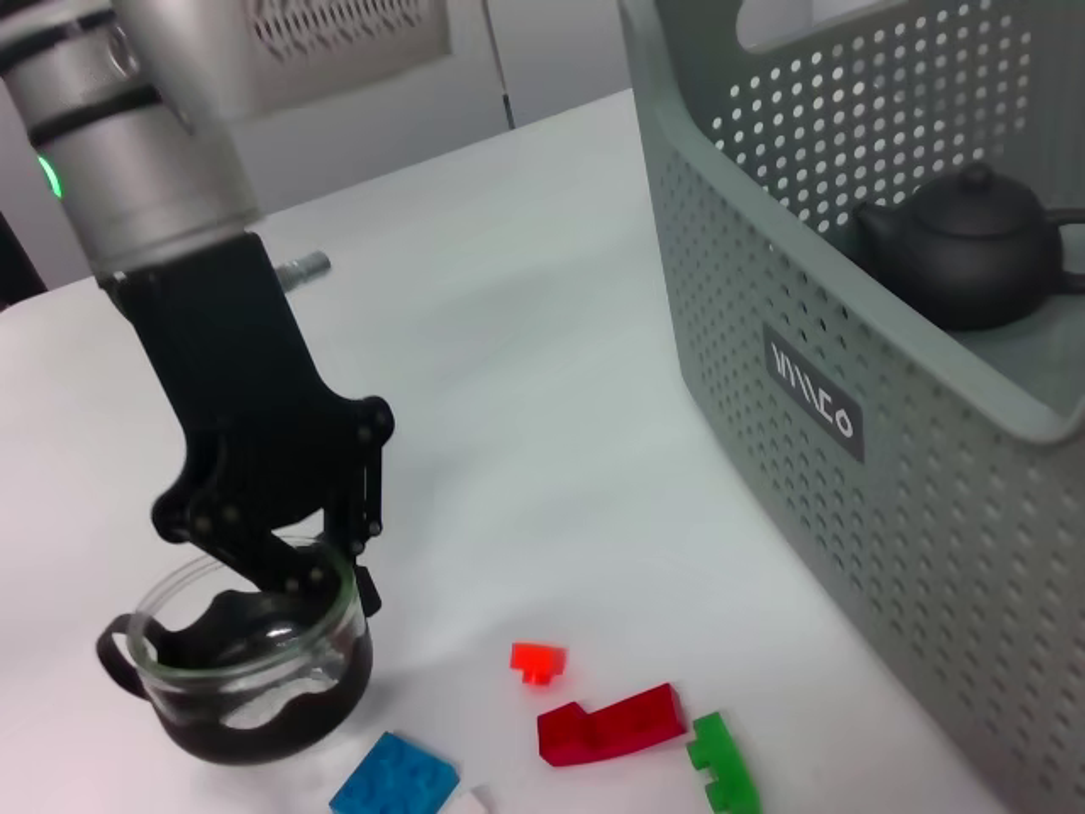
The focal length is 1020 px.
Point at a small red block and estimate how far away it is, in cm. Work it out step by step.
Location: (539, 662)
Endpoints: (510, 660), (564, 669)
Apparent size = sqrt((564 - 510)^2 + (669 - 660)^2) = 55 px
Real size ≈ 2.0 cm
Distance = focal length * real size / apparent size = 1020 * 2.0 / 55 = 37.1 cm
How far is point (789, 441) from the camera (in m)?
0.349
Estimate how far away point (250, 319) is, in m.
0.303
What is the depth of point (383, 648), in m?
0.404
